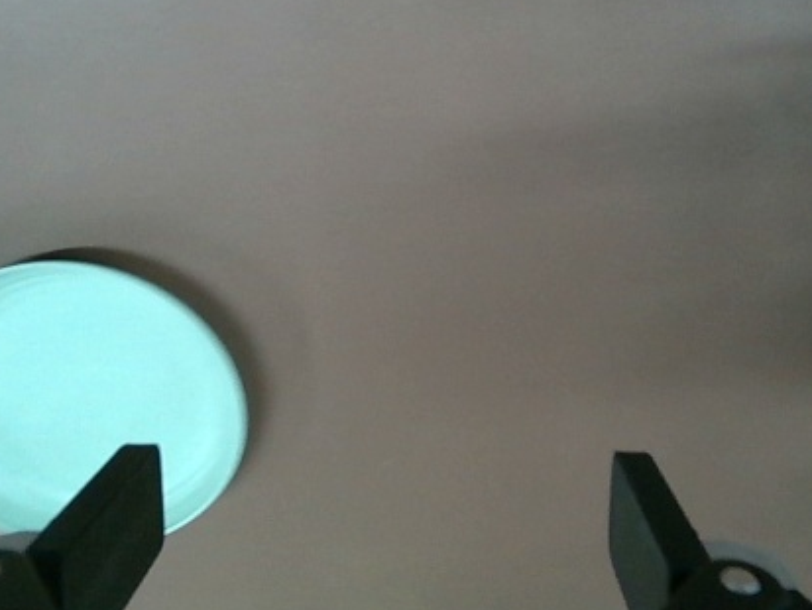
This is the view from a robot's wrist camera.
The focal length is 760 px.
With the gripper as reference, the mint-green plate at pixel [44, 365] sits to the left.
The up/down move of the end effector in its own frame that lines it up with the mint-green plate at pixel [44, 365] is 6.0 cm down.
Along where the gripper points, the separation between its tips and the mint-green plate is 28.9 cm.
